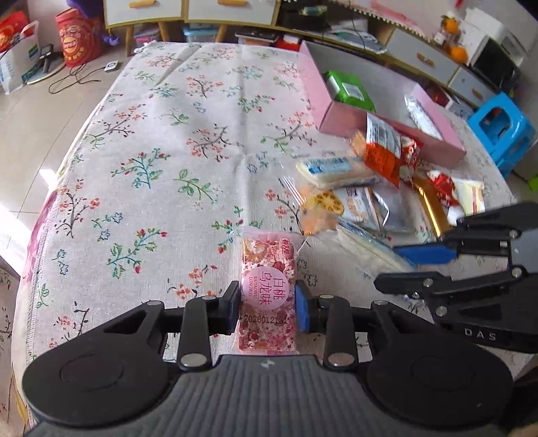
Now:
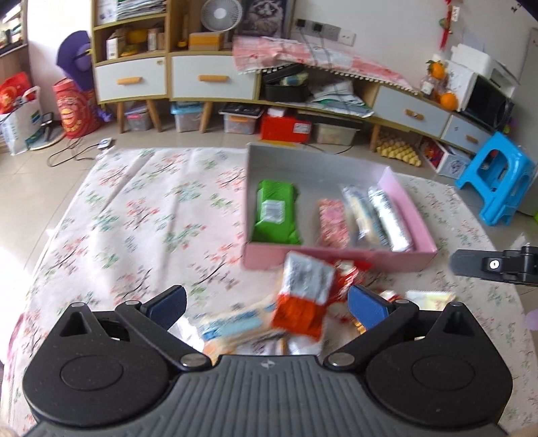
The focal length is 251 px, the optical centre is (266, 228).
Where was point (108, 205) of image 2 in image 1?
[164, 80]
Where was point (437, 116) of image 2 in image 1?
[447, 65]
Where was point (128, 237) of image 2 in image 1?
[196, 102]
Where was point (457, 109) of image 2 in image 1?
[466, 63]
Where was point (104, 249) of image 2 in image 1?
[169, 111]
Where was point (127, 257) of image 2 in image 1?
[199, 116]
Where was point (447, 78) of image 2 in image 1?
[459, 34]
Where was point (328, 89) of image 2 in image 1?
[345, 24]
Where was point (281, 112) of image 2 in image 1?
[296, 39]
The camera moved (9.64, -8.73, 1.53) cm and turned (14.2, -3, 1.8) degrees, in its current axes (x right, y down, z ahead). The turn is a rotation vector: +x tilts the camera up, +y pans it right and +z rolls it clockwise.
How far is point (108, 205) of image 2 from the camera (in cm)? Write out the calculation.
Match in image 1: (164, 80)
Lens distortion: too large to triangulate
Depth by eye: about 30.1 cm
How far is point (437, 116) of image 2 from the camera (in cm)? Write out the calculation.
Match in image 1: (447, 65)
Lens distortion: too large to triangulate
Depth by eye: about 95.7 cm
